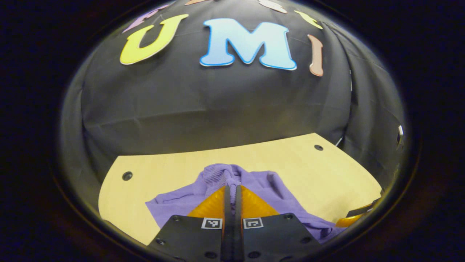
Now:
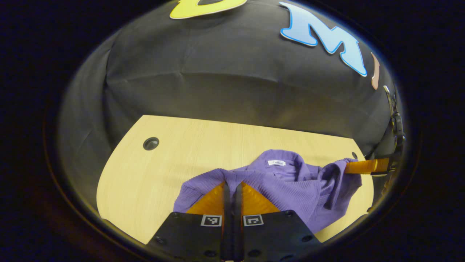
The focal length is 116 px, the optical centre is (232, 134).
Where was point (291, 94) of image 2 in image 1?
[223, 116]
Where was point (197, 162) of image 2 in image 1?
[160, 187]
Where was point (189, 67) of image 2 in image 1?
[141, 112]
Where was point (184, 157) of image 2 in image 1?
[150, 184]
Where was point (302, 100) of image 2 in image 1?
[236, 117]
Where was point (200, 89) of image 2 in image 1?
[153, 129]
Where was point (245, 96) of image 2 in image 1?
[186, 128]
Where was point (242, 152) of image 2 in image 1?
[194, 174]
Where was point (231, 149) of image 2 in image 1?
[185, 173]
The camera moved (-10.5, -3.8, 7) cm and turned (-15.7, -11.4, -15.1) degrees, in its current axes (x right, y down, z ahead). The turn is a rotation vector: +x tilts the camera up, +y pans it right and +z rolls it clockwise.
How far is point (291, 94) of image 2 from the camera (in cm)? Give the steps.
In image 1: (223, 116)
Lens distortion: too large to triangulate
Depth by eye ≈ 31.5 cm
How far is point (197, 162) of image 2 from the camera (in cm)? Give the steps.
In image 1: (160, 187)
Lens distortion: too large to triangulate
Depth by eye ≈ 29.0 cm
